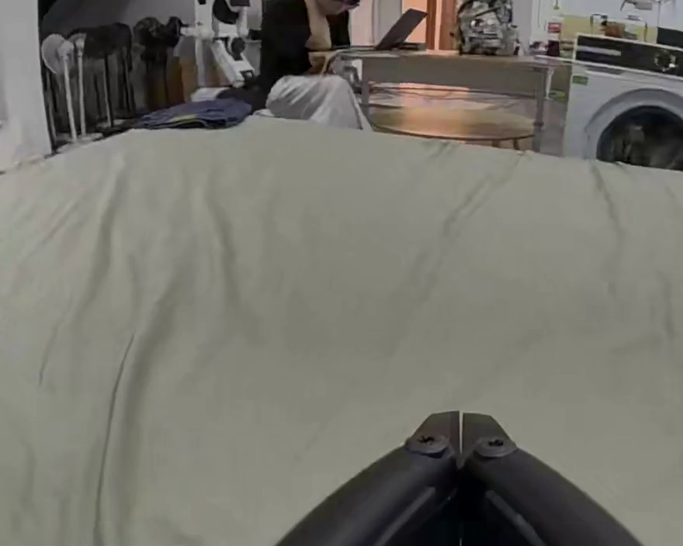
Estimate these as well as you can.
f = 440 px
Prompt: Compare the depth of point (171, 302) and point (175, 22). Which is farther?
(A) point (175, 22)
(B) point (171, 302)
Response: A

Prompt: Compare the depth of point (199, 300) and point (644, 423). Which is farther?
(A) point (199, 300)
(B) point (644, 423)
Response: A

Prompt: Compare the depth of point (258, 125) and point (202, 342). Which is farther?
(A) point (202, 342)
(B) point (258, 125)
Response: B

Prompt: i need the depth for point (319, 52)
(A) 35.0 centimeters
(B) 16.4 centimeters
(C) 160.4 centimeters
(D) 75.0 centimeters
Response: C

Prompt: Let me check the distance from point (199, 300) to point (175, 22).
(A) 133.4 centimeters
(B) 460.1 centimeters
(C) 247.8 centimeters
(D) 71.8 centimeters
Response: B

Prompt: Measure how far point (258, 125) and point (202, 342) are from each other.
(A) 79.3 centimeters
(B) 42.6 centimeters
Response: A

